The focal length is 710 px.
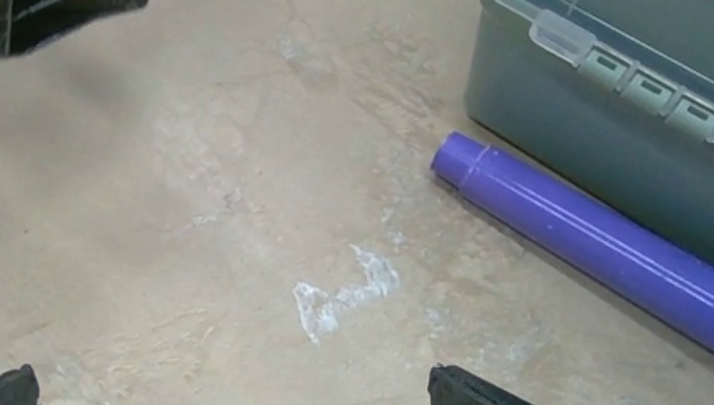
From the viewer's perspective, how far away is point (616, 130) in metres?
0.353

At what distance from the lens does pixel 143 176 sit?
0.394 m

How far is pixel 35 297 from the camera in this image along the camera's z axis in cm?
35.2

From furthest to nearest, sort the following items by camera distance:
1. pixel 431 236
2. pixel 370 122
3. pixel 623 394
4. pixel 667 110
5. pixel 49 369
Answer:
pixel 370 122 → pixel 431 236 → pixel 623 394 → pixel 49 369 → pixel 667 110

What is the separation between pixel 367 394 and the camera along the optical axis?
1.146ft

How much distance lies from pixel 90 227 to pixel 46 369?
81 millimetres

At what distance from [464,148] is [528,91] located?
0.141 ft

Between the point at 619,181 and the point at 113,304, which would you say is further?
the point at 619,181

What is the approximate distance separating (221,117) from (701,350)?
281mm

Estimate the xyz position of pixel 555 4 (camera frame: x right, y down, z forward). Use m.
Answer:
(0.084, -0.086, 0.324)

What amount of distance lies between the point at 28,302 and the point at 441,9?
1.024 feet

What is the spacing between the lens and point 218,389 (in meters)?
0.341

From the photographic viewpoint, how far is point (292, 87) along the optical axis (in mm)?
434

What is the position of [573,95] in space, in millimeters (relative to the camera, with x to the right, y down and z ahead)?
(100, -50, 354)

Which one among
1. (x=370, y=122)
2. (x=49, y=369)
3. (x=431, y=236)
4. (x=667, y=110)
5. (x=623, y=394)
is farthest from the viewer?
(x=370, y=122)

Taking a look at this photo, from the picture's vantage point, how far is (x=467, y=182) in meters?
0.389

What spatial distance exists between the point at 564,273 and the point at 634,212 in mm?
47

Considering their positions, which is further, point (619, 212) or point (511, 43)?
point (619, 212)

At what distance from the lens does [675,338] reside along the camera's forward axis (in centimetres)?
38.2

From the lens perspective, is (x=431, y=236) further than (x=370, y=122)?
No

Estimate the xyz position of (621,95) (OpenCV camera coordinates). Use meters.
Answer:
(0.110, -0.045, 0.322)

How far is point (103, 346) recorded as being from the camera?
0.344m

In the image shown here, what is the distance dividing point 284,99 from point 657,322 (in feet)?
0.768
